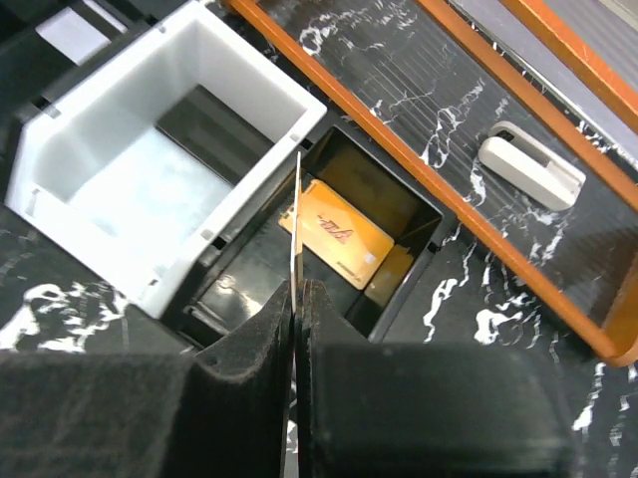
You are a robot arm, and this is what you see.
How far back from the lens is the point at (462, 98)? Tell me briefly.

Measured from the camera, the point at (462, 98) is 41.4cm away.

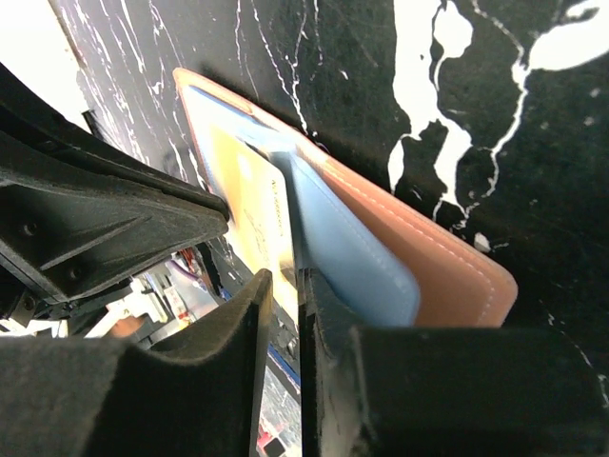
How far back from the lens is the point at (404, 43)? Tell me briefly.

Measured from the camera, the point at (404, 43) is 7.3cm away.

